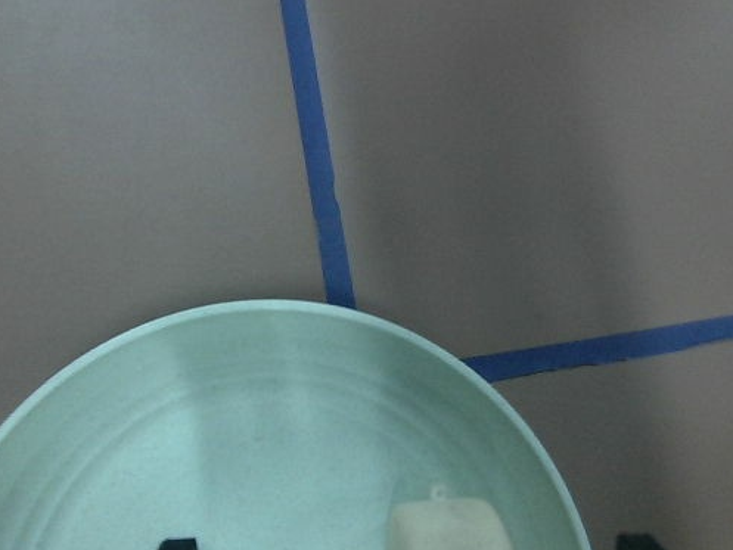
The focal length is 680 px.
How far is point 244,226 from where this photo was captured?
0.245 m

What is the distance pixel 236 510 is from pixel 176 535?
0.81 inches

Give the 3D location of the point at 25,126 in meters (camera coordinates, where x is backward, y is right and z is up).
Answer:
(-0.244, -0.122, 0.053)

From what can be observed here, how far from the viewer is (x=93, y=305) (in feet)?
0.762

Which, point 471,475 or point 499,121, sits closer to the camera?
point 471,475

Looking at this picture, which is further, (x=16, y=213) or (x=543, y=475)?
(x=16, y=213)

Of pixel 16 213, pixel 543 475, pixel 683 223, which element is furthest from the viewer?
pixel 683 223

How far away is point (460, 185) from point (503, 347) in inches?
2.45

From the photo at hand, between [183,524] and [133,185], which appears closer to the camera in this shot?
[183,524]

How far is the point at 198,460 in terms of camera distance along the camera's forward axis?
0.221 m

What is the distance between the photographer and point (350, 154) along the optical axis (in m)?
0.255

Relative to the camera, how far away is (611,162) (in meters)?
0.266

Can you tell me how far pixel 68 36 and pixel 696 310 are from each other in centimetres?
25.4

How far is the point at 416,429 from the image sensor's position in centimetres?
22.7

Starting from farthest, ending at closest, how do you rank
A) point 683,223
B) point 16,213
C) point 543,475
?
point 683,223 > point 16,213 > point 543,475

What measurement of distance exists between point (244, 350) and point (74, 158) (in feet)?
0.313

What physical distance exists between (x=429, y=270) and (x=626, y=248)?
0.075 meters

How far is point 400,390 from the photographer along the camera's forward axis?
0.226m

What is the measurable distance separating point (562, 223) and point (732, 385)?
0.085 meters

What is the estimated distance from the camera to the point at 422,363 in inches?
8.61

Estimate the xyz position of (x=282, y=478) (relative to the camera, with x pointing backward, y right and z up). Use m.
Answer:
(-0.223, -0.028, -0.067)

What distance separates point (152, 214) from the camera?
24.2 cm

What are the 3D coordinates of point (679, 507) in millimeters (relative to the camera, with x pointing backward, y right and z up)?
(-238, 110, -82)
